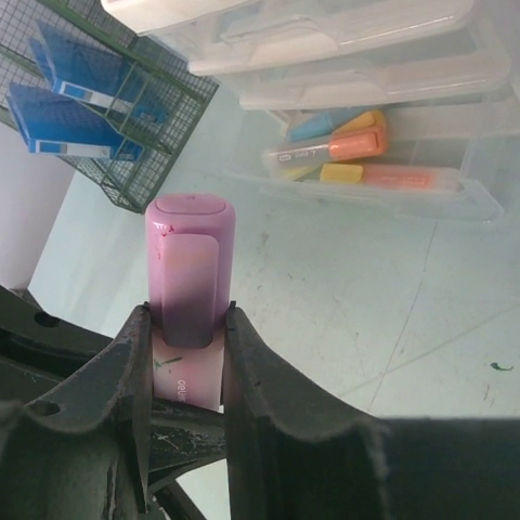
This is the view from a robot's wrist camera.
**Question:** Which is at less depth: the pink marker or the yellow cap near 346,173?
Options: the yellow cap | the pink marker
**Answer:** the pink marker

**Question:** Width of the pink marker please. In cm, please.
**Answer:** 2.2 cm.

